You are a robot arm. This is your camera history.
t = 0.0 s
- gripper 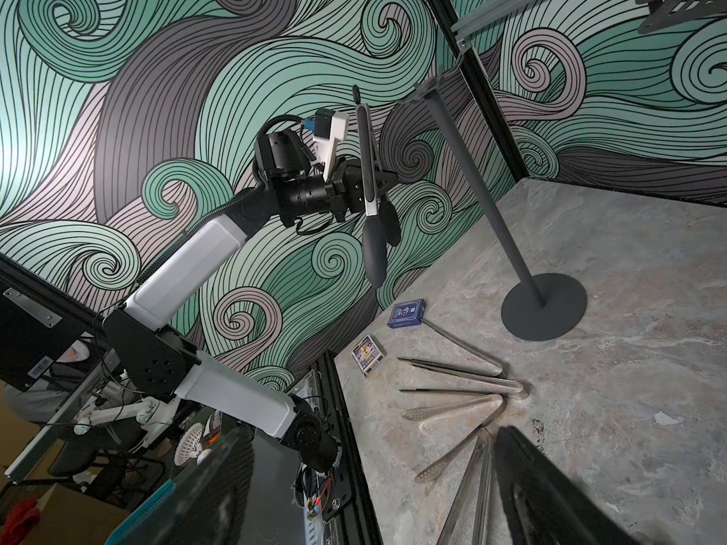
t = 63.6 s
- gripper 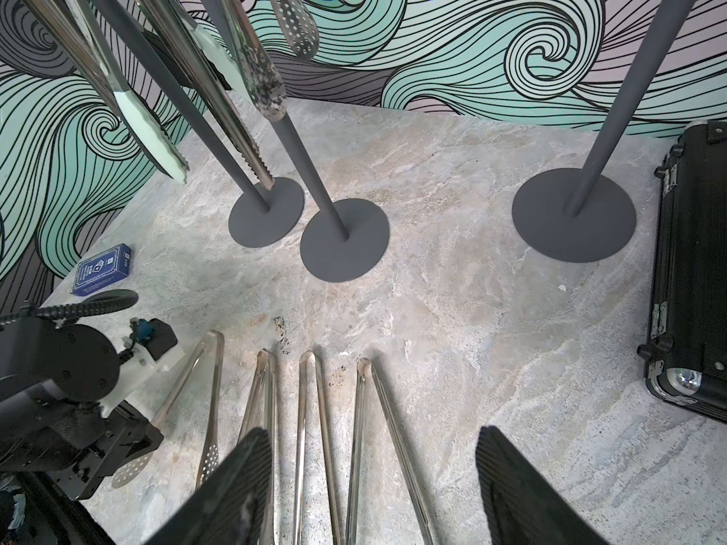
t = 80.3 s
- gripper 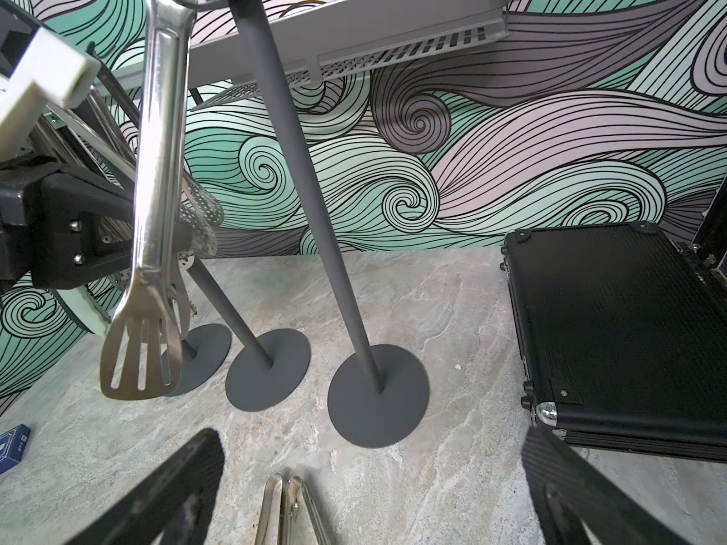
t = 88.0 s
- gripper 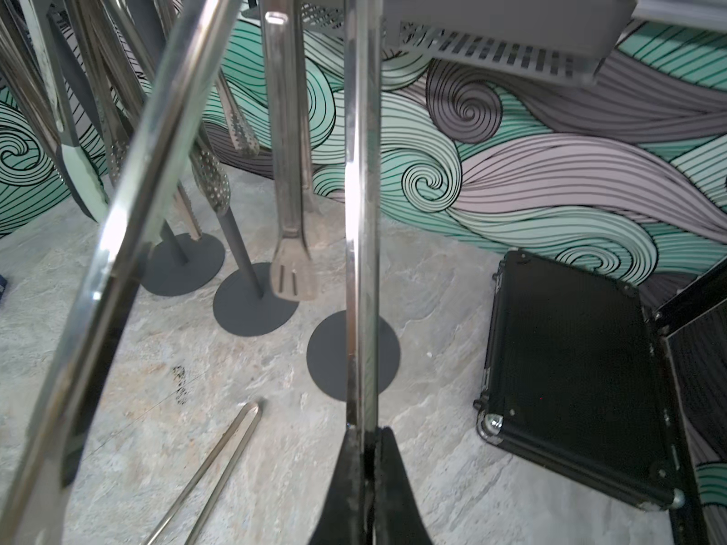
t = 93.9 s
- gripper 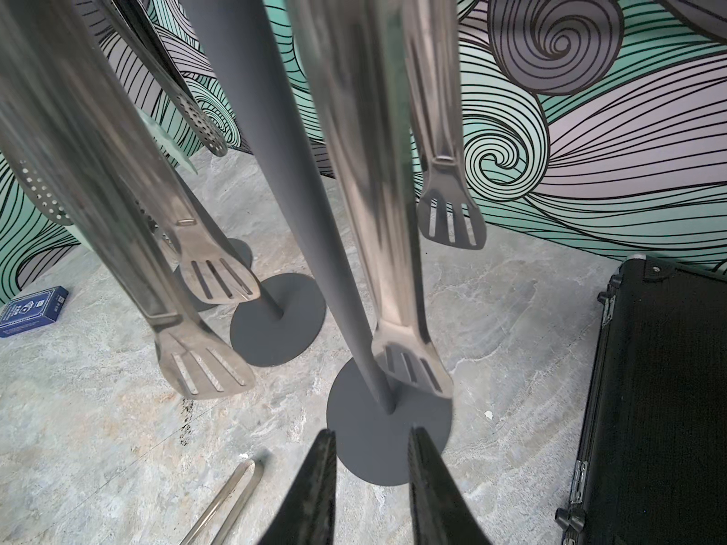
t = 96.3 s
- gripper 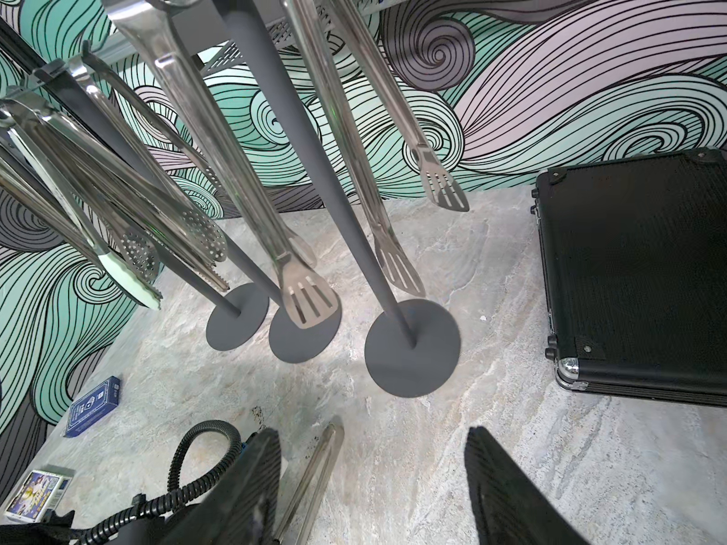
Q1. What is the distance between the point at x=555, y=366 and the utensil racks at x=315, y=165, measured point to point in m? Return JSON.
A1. {"result_m": 0.330}

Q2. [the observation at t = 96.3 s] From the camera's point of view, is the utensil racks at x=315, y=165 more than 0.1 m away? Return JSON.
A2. {"result": true}

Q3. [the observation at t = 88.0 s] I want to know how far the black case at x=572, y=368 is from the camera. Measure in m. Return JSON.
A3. {"result_m": 0.413}

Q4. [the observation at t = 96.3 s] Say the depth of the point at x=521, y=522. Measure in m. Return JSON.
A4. {"result_m": 0.063}

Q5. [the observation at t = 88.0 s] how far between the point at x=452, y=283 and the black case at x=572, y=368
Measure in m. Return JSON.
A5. {"result_m": 0.216}

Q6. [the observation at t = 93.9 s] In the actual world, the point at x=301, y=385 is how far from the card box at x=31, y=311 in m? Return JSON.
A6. {"result_m": 0.482}

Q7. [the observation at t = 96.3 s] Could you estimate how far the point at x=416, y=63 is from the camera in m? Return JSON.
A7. {"result_m": 0.469}

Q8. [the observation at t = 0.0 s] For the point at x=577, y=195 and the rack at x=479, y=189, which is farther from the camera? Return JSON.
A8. {"result": "point at x=577, y=195"}

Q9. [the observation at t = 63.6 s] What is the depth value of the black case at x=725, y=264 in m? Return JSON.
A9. {"result_m": 0.286}

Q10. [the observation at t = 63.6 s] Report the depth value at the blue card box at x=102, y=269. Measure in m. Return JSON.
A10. {"result_m": 0.540}

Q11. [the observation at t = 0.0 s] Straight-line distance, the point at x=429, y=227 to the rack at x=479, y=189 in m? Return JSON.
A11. {"result_m": 0.448}

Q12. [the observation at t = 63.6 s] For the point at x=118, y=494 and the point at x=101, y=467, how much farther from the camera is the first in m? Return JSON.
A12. {"result_m": 0.097}

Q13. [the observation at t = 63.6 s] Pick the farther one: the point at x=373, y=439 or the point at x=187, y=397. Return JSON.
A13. {"result": "point at x=187, y=397"}

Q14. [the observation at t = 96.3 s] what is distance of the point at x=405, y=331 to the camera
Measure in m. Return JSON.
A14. {"result_m": 0.418}

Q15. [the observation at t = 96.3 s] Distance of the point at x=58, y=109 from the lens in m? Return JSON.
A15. {"result_m": 0.251}

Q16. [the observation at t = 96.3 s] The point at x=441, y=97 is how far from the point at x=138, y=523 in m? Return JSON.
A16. {"result_m": 0.577}

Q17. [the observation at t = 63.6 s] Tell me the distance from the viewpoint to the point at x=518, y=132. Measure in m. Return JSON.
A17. {"result_m": 0.483}

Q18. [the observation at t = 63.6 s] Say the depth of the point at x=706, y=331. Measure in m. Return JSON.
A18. {"result_m": 0.266}

